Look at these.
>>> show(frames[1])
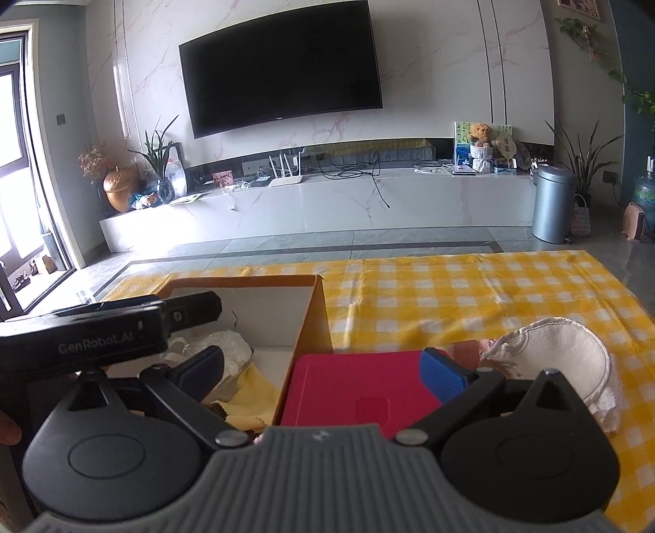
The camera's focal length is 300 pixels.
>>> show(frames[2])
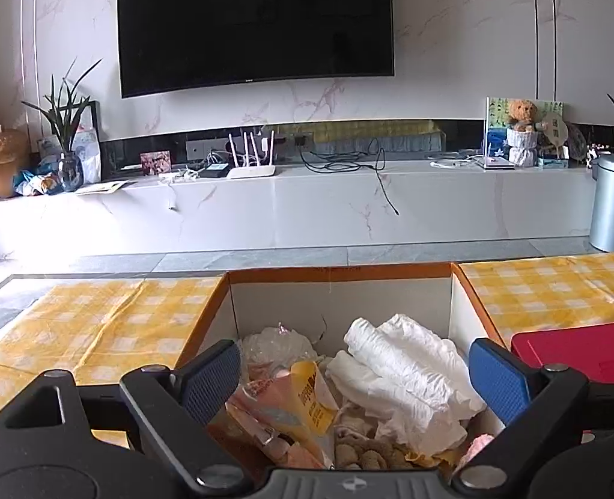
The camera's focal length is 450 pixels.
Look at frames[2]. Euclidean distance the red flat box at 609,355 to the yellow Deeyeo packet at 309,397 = 19.6 centimetres
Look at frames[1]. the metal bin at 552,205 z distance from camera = 123.2 centimetres
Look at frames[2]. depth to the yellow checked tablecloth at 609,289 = 51.7 centimetres
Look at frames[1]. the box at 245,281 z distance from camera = 35.0 centimetres
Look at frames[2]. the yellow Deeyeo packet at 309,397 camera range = 28.3 centimetres
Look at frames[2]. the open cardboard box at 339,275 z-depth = 38.9 centimetres
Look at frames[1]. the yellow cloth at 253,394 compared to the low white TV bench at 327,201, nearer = the yellow cloth
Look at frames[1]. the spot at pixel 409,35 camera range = 128.1 centimetres
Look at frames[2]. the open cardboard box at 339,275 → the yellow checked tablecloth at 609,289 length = 40.7 centimetres
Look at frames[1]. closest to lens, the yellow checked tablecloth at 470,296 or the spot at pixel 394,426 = the spot at pixel 394,426
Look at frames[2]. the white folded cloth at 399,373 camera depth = 30.1 centimetres
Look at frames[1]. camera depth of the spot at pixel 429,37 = 126.9 centimetres
